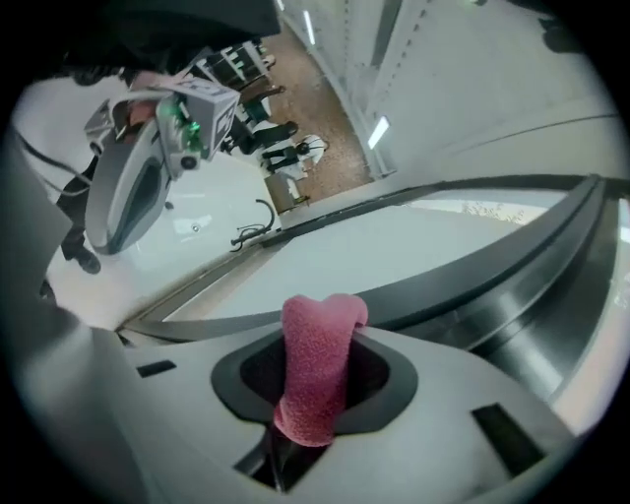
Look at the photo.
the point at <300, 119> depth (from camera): 9.8 feet.
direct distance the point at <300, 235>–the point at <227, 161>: 3.5 feet.
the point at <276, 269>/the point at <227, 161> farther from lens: The point at <227, 161>.
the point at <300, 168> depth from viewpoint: 10.1 feet.
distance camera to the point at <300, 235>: 5.6 feet.
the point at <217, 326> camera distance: 0.7 feet.
